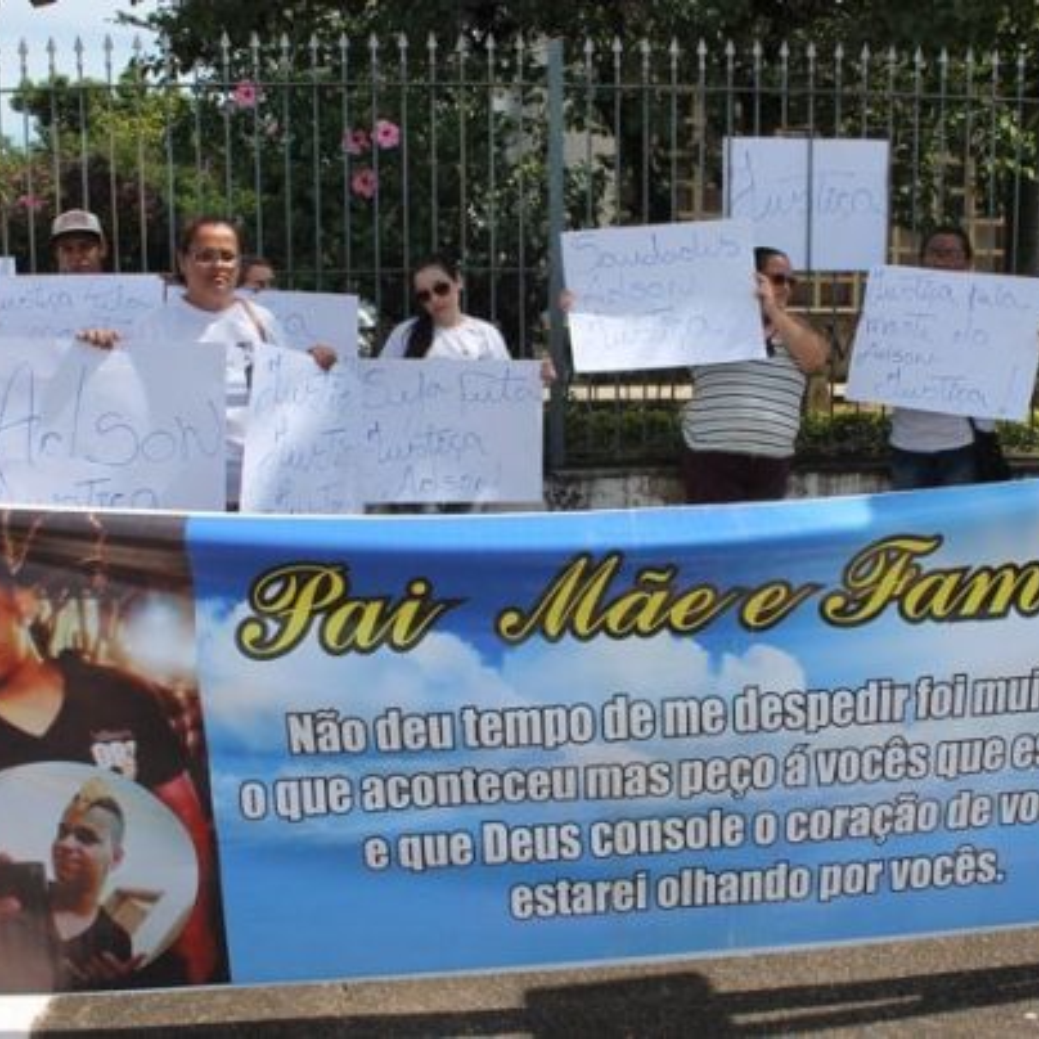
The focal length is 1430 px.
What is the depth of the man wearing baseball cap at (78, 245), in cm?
469.5
